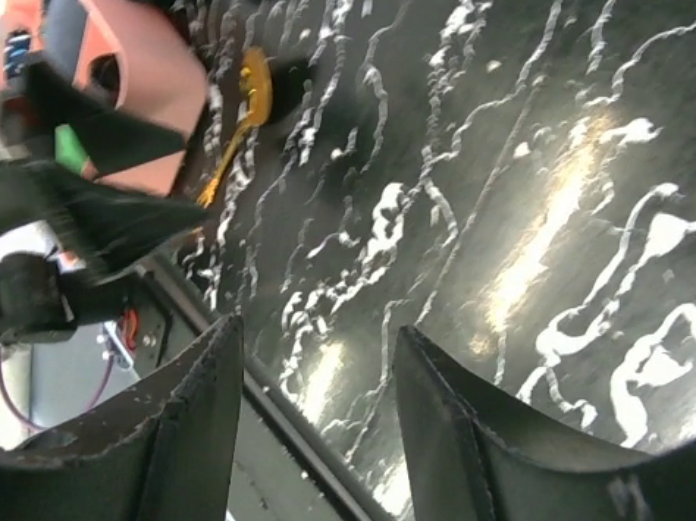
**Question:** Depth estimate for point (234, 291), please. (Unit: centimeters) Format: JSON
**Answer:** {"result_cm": 50.1}

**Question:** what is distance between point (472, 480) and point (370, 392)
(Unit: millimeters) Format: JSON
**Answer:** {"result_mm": 333}

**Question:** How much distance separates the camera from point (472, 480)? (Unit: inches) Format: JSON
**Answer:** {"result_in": 2.9}

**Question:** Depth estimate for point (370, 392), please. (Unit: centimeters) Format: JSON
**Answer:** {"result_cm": 40.0}

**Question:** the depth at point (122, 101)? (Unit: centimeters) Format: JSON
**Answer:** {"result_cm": 43.1}

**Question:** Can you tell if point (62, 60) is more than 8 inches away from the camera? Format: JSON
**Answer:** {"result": true}

